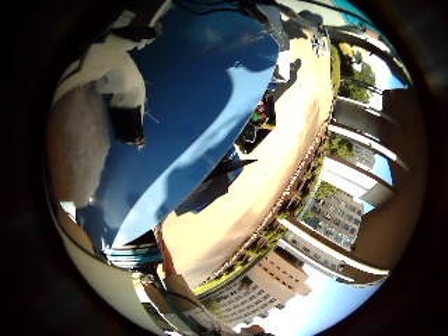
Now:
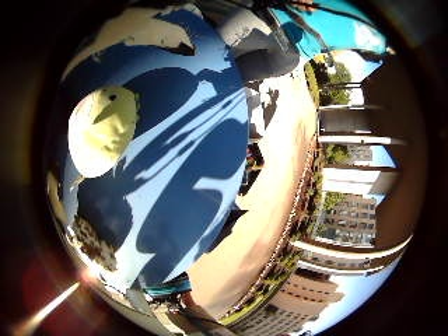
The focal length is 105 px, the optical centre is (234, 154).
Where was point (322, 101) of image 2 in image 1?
[341, 91]
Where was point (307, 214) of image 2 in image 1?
[299, 196]
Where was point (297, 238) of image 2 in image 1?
[285, 216]
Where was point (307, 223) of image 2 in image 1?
[297, 205]
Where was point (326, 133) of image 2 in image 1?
[337, 124]
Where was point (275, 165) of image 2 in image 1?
[282, 135]
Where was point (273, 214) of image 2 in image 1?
[269, 187]
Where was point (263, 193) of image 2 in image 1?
[265, 162]
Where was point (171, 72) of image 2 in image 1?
out of view
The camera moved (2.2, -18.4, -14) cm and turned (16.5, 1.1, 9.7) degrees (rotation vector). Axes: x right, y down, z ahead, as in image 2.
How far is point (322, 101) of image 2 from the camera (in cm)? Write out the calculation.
Match in image 1: (341, 91)
Lens distortion: too large to triangulate
Depth ≈ 622.0 cm
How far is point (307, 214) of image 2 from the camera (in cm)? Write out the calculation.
Match in image 1: (299, 196)
Lens distortion: too large to triangulate
Depth ≈ 398.4 cm
